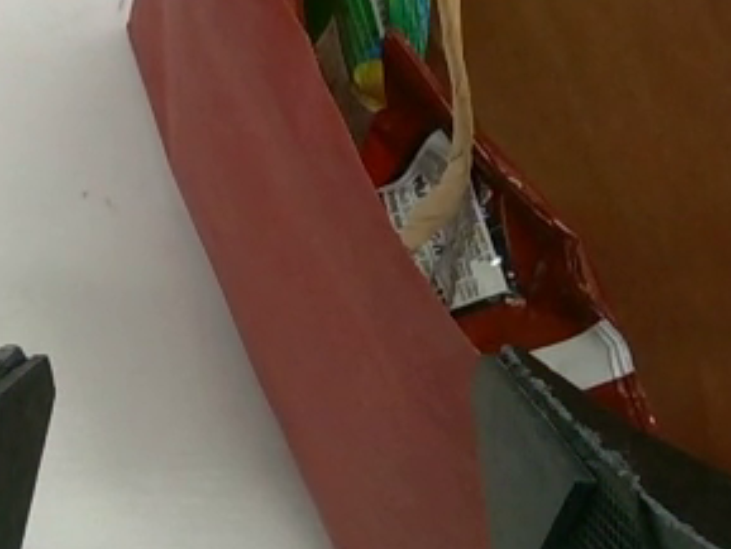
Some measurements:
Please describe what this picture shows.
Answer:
The picture shows a reddish bag with a twisted tan handle, holding shiny red packaging and other colourful items, on a white surface beside a brown area, with dark gripper fingers at the lower edges.
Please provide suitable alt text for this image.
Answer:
A robot gripper's view of a red bag filled with packaged items.
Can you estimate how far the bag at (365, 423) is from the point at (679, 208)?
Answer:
0.163 metres
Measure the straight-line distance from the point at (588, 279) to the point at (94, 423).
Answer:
0.242 metres
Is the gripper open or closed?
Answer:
The gripper is open, as its two fingers are clearly apart.
